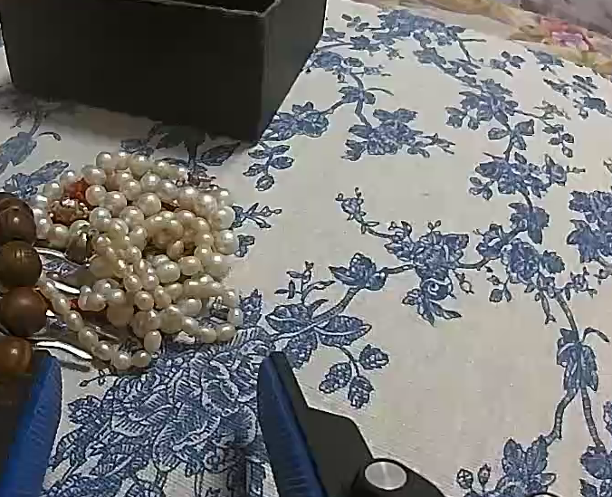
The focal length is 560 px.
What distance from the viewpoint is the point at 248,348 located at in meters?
0.157

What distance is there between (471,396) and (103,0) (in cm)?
19.2

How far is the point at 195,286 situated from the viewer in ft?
0.511

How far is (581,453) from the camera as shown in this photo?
0.473ft

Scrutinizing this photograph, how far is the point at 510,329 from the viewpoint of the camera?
0.174 metres

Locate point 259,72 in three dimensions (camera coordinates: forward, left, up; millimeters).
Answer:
(202, 16, 65)

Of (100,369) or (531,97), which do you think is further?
(531,97)

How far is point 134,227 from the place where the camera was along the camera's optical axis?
163mm

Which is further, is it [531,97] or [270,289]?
[531,97]

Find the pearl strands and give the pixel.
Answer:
[154, 244]

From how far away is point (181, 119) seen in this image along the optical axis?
22.6cm

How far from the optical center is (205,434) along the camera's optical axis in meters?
0.135

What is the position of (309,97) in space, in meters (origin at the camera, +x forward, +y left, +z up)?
(0.260, -0.003, 0.071)

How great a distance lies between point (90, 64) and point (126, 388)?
0.481ft

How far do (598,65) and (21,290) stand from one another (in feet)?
4.216

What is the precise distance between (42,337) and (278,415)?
0.079 meters

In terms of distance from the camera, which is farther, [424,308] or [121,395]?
[424,308]

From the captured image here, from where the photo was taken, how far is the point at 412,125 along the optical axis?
254 mm
